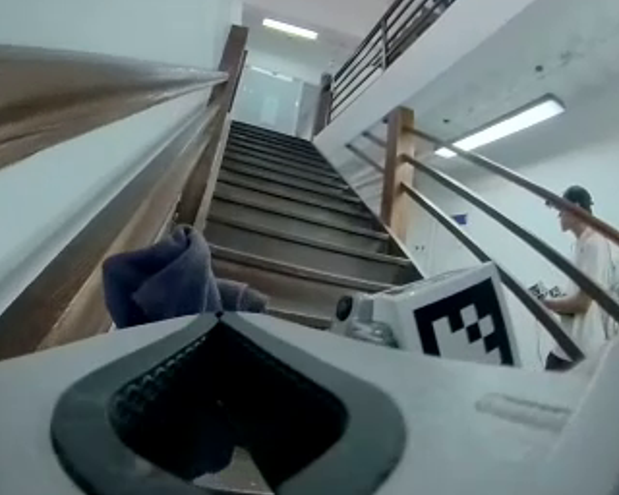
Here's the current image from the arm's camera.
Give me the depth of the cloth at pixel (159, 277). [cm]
13.7

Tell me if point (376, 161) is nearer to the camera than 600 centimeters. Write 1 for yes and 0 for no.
1

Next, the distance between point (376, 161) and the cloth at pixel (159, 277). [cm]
278.6

